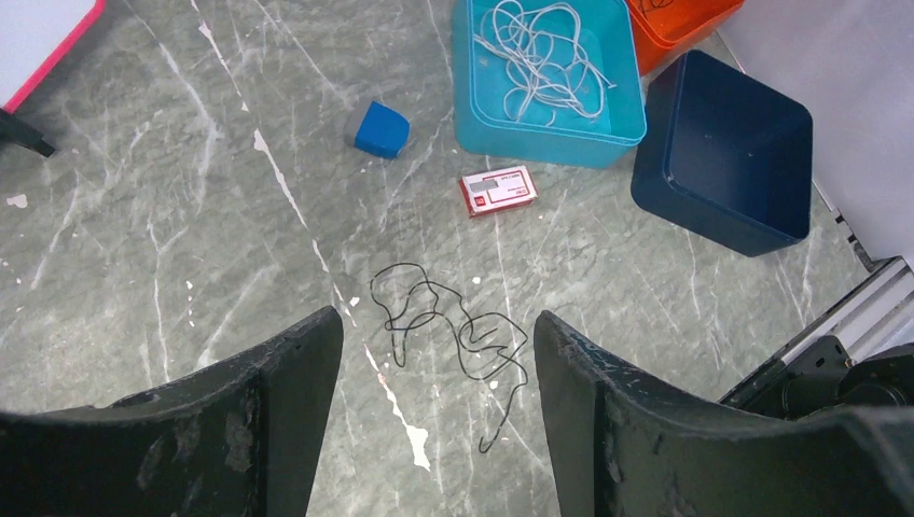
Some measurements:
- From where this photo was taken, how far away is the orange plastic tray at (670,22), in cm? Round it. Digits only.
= 60
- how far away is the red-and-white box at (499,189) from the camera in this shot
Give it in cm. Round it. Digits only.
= 45
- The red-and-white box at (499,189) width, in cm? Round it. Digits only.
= 4
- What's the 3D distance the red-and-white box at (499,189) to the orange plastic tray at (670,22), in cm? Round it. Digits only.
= 37
